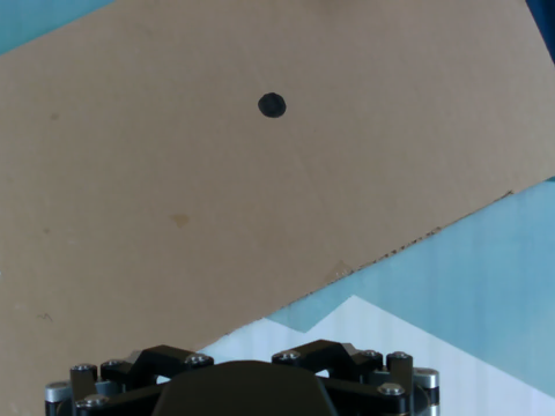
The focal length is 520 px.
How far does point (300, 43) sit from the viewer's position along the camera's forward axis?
440mm

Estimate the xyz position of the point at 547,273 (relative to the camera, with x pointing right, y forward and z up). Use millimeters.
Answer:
(231, 464, -56)

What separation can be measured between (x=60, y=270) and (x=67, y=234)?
31 millimetres

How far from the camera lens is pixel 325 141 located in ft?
1.45

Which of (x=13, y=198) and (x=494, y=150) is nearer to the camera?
(x=13, y=198)

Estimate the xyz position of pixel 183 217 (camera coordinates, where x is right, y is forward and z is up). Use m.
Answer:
(-0.079, 0.433, -0.008)

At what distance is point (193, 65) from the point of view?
0.43 metres

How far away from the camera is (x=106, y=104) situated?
1.408 ft

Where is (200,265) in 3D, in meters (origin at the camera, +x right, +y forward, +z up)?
(-0.065, 0.435, -0.048)

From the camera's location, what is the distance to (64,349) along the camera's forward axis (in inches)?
16.74

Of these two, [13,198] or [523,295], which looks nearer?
[13,198]

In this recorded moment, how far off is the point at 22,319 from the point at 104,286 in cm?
7.3

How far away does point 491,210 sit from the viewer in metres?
0.46

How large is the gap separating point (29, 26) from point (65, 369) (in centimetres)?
28.8

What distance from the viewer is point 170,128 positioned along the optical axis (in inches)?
17.04

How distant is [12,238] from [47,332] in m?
0.08

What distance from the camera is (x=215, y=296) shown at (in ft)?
1.43

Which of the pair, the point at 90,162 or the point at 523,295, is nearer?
the point at 90,162

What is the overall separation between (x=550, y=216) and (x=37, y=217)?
1.424 feet

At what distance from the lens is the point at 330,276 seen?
0.44m

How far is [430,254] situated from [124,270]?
0.26 m
